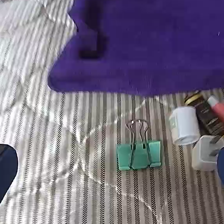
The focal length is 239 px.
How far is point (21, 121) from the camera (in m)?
0.249
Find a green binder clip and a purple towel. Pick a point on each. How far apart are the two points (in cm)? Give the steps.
Green binder clip: at (139, 154), depth ≈ 21.7 cm
Purple towel: at (173, 29), depth ≈ 32.4 cm
Difference across the image ≈ 15.0 cm
Depth difference = 32.4 - 21.7 = 10.7 cm
Straight-line distance = √(difference across the image² + depth difference²) = √(15.0² + 10.7²) = 18.4 cm
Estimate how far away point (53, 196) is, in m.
0.202
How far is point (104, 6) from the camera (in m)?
0.352
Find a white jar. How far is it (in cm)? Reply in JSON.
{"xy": [183, 125], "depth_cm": 21.9}
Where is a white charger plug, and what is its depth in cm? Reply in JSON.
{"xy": [206, 152], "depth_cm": 20.0}
